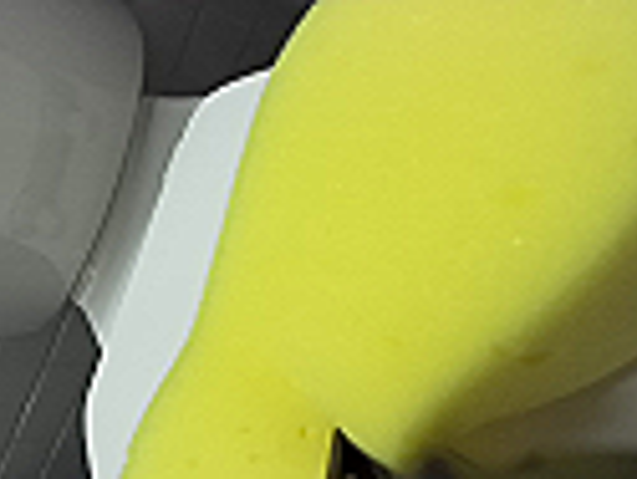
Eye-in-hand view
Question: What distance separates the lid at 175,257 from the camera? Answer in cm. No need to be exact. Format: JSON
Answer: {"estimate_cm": 28}

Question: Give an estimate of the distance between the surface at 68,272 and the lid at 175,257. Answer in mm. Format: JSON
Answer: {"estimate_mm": 183}

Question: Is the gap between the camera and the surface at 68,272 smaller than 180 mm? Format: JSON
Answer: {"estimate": false}

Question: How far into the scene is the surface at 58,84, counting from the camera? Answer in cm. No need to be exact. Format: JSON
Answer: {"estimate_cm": 33}

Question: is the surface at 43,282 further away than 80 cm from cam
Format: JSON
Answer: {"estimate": false}

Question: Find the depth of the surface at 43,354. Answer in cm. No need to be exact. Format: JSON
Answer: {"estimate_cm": 65}

